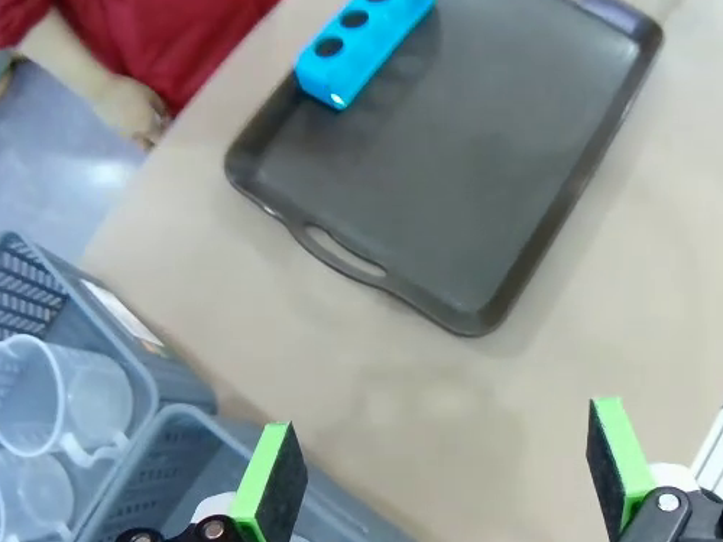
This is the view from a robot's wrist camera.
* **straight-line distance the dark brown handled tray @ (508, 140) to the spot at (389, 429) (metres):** 0.277
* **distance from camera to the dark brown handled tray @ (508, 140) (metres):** 0.458
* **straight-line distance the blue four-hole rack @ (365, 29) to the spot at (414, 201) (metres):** 0.164
